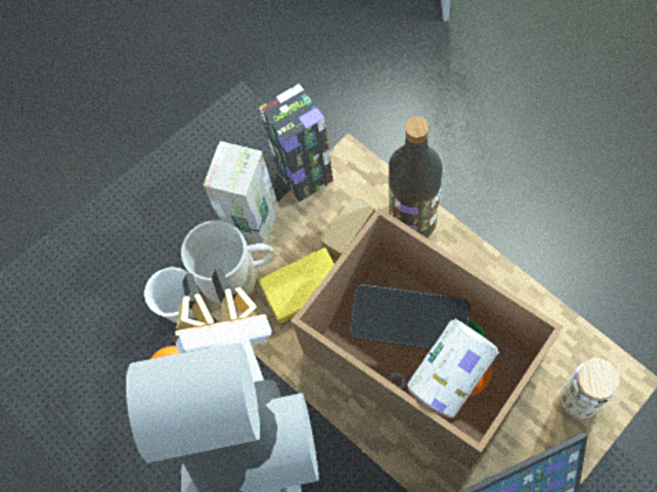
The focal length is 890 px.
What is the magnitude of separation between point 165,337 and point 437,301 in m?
0.427

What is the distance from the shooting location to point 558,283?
89.46 inches

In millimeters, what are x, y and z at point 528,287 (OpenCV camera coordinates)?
(308, 65, 1349)

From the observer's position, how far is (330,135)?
2.477 meters

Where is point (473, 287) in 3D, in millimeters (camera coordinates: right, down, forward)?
(202, 58, 1226)

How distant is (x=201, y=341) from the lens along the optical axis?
3.742 feet

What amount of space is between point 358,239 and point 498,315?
232 mm

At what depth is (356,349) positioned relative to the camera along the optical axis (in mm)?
1331

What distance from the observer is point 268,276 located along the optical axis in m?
1.357

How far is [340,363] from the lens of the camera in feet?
3.971

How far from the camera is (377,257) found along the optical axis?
4.455 ft

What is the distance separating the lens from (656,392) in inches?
84.66

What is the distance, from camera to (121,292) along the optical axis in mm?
1397

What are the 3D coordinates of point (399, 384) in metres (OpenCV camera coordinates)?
(0.105, 0.204, 1.307)
